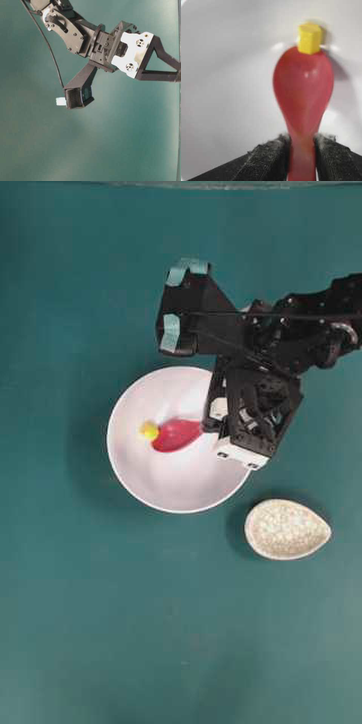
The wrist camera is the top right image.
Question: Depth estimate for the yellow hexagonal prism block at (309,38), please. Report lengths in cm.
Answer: Its depth is about 19.4 centimetres.

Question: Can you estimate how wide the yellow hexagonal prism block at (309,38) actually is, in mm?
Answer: 13 millimetres wide.

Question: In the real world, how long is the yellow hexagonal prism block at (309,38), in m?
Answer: I make the yellow hexagonal prism block at (309,38) about 0.018 metres.

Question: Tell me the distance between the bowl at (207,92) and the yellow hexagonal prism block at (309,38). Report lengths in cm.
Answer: Roughly 7.6 centimetres.

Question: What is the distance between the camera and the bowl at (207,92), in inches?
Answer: Maybe 8.5 inches.

